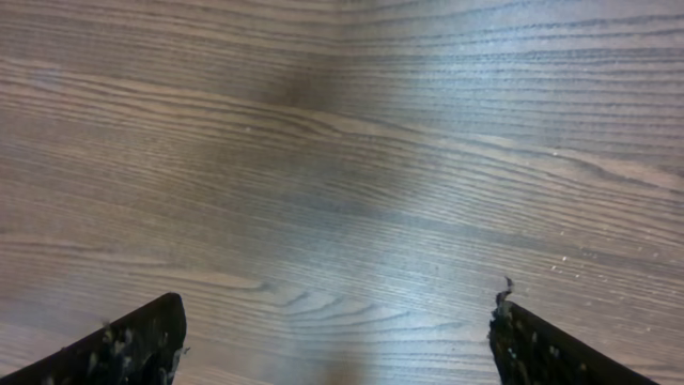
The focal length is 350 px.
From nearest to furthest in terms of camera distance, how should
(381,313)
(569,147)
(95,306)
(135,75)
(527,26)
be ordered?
(527,26), (569,147), (135,75), (381,313), (95,306)

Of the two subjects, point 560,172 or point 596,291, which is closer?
point 560,172

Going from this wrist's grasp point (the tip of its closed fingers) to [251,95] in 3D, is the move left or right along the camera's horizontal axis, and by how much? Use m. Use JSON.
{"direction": "left", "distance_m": 0.069}

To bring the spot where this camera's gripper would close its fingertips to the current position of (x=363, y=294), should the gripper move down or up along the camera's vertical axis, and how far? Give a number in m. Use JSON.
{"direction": "down", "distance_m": 0.057}

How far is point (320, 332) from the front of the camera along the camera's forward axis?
0.33 metres

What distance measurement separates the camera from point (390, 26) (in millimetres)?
239

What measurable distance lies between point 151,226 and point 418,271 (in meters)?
0.24

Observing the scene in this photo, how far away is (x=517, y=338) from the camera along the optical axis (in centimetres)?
8.2

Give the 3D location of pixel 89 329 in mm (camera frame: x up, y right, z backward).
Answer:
(-146, -272, -368)

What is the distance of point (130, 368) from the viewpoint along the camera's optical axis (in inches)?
2.91

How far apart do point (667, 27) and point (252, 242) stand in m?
0.33

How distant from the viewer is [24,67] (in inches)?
11.15

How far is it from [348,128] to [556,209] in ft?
0.56

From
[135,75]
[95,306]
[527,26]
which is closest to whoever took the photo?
[527,26]

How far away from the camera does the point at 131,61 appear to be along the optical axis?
27.0 cm

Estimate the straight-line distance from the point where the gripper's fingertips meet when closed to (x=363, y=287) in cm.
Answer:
21.9

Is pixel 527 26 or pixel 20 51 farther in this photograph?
pixel 20 51

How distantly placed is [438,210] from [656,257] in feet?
0.56

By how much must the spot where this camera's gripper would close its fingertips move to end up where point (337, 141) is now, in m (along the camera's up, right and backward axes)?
(0.074, -0.004, -0.174)

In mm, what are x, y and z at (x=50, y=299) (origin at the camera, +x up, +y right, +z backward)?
(-112, -308, -362)

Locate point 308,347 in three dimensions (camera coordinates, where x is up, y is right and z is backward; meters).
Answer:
(-0.150, -0.034, -0.337)

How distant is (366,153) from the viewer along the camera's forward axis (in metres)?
0.27

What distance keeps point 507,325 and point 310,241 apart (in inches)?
8.81

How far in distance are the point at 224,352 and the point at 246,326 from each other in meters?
0.04

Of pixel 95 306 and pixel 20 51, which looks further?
pixel 95 306

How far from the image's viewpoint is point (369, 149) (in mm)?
268

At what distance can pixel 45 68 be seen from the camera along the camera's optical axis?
281mm
